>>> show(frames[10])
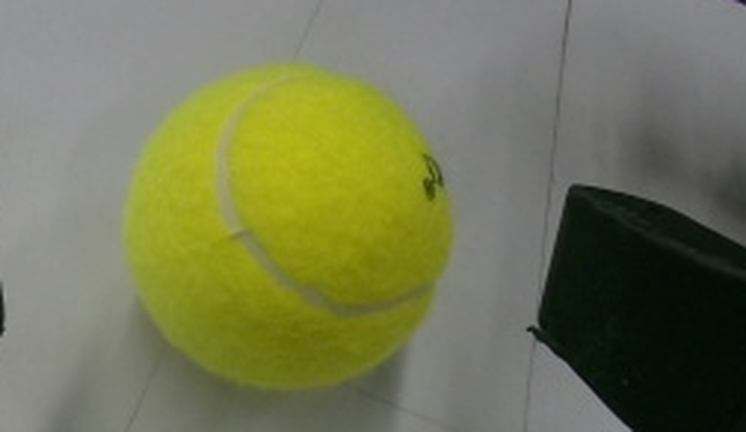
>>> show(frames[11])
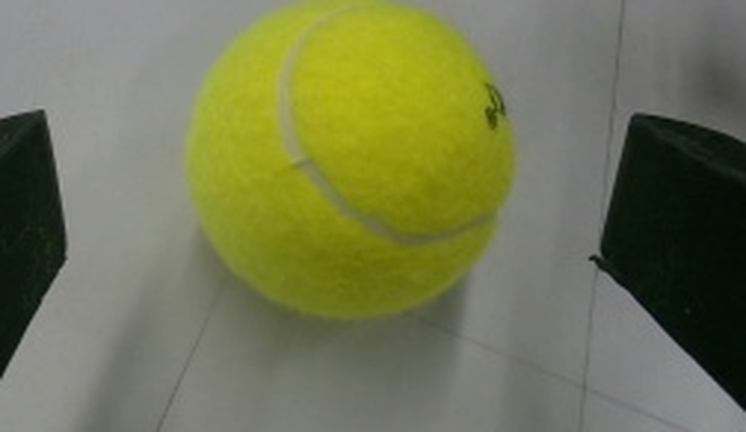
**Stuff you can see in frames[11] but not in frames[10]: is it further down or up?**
down

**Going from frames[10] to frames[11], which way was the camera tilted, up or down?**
down

